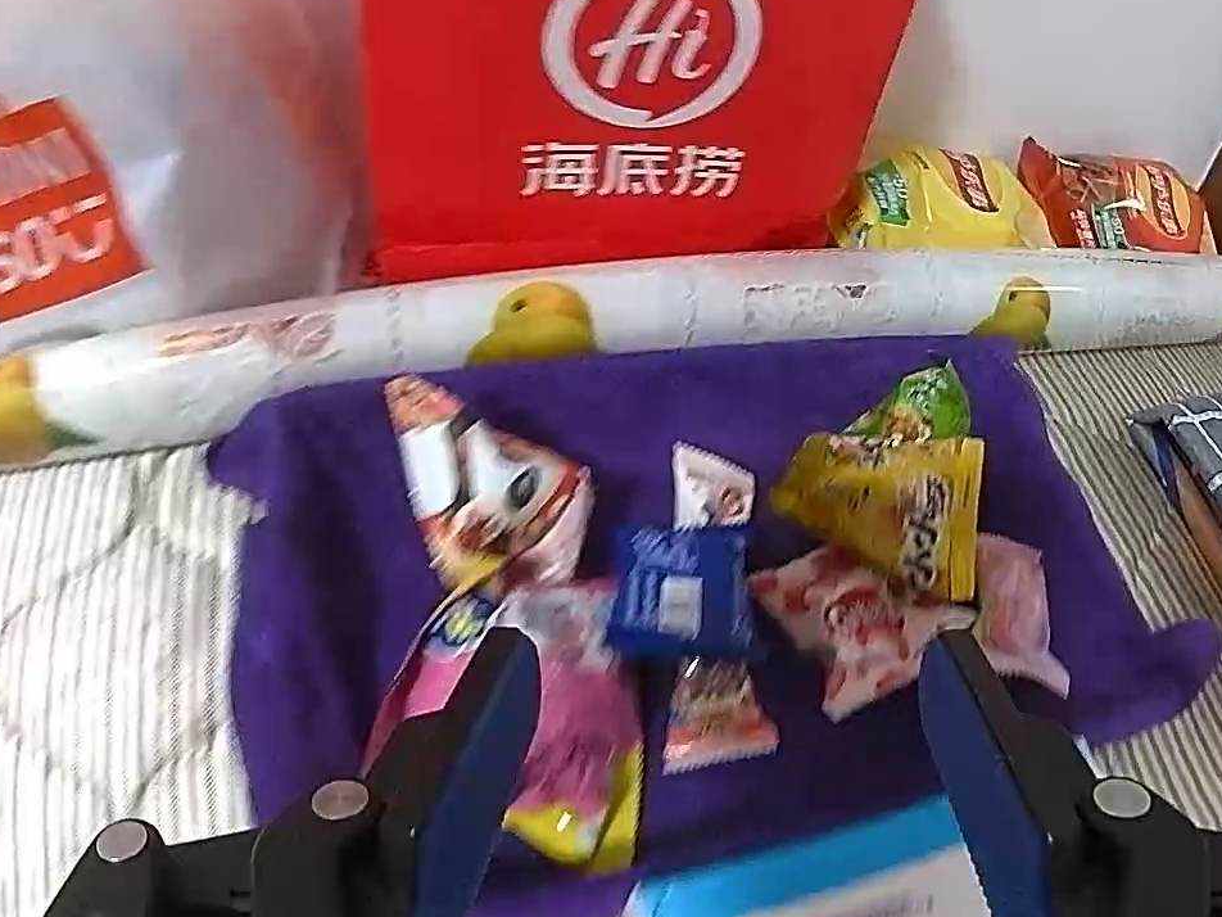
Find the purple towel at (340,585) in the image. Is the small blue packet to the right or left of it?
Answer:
Right
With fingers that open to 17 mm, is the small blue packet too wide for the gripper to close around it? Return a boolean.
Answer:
True
